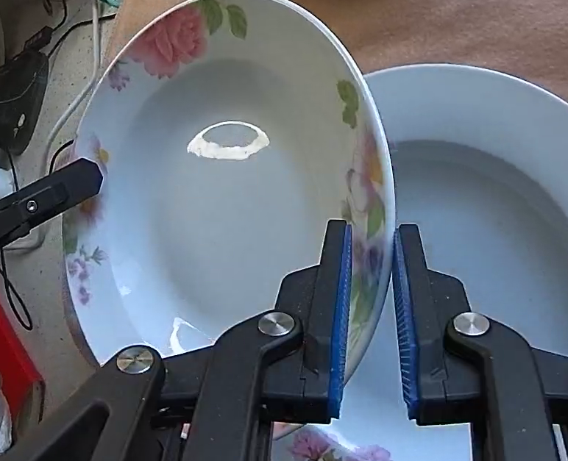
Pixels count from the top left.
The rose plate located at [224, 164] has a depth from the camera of 7.6 inches.
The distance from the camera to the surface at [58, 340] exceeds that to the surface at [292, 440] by 8.4 inches.
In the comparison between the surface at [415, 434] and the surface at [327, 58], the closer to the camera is the surface at [327, 58].
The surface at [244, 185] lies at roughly 7.3 inches from the camera.
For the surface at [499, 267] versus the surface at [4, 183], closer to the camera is the surface at [499, 267].
